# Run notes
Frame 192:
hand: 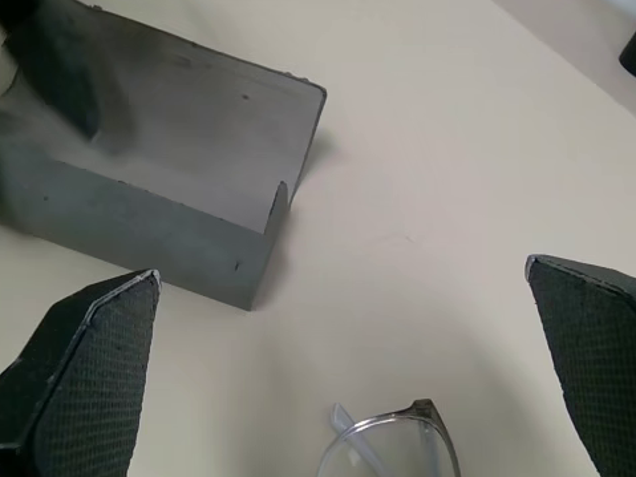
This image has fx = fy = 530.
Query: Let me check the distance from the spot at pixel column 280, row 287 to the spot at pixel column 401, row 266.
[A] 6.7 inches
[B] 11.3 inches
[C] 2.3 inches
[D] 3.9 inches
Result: [C]
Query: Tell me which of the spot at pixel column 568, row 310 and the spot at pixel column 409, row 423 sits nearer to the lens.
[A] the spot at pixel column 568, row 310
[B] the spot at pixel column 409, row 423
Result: [A]
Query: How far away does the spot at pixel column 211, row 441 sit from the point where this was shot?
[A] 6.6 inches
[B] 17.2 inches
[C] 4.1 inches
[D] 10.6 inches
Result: [A]
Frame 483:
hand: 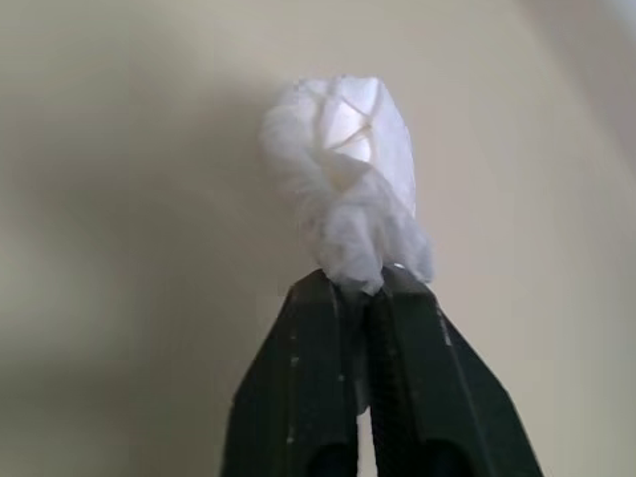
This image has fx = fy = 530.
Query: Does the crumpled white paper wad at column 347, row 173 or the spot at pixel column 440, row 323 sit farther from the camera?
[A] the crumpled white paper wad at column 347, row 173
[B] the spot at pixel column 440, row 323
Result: [A]
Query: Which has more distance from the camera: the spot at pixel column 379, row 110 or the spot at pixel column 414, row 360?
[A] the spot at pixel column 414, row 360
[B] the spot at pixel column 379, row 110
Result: [B]
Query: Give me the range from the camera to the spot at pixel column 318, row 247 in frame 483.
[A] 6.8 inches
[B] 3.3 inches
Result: [B]
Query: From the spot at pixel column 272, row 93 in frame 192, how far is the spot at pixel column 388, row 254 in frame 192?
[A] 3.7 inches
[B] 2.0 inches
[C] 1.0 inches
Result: [A]
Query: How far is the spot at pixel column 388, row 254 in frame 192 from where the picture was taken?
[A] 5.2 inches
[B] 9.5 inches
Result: [B]
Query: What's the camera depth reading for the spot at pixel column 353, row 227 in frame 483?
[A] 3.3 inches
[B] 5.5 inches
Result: [A]
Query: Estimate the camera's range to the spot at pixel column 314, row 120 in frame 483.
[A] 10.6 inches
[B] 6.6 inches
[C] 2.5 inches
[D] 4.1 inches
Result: [D]
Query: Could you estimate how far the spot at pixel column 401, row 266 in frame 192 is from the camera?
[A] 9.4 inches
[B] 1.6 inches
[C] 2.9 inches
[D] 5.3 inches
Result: [A]
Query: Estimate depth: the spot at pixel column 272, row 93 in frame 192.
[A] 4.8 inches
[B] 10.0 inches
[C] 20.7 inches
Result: [B]
